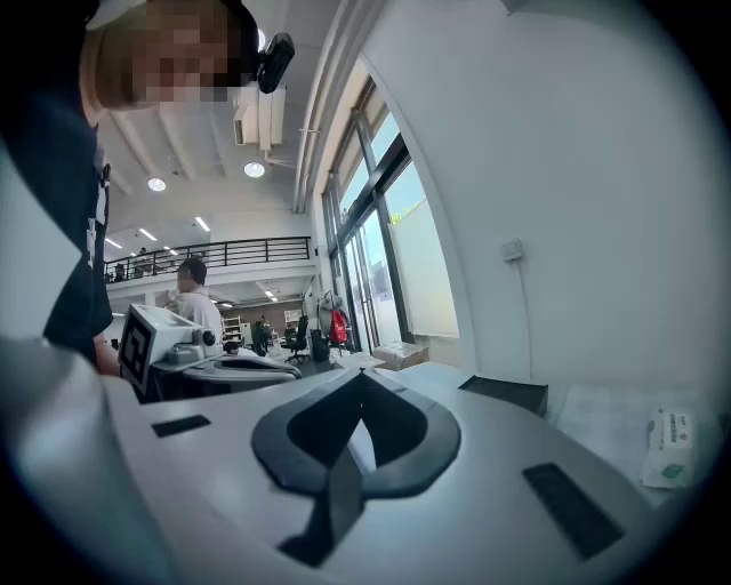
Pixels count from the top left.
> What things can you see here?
I can see people, tall windows, a railing, ceiling lights, an office chair, a black-and-white square marker, a white packet and a dark gripper-like part.
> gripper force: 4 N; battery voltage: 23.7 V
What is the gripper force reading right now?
4 N
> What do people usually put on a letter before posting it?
A postage stamp.
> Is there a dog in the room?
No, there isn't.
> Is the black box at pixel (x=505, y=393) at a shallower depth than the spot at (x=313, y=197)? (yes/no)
Yes
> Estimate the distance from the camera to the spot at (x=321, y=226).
14.6 ft
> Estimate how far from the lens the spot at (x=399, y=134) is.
4.6 ft
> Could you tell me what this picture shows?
It is a fisheye view of a bright, high-ceilinged workspace, with a dark gripper-like part over a pale surface, a person leaning in at the left, and tall windows behind.
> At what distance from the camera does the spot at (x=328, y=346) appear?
10.8 ft
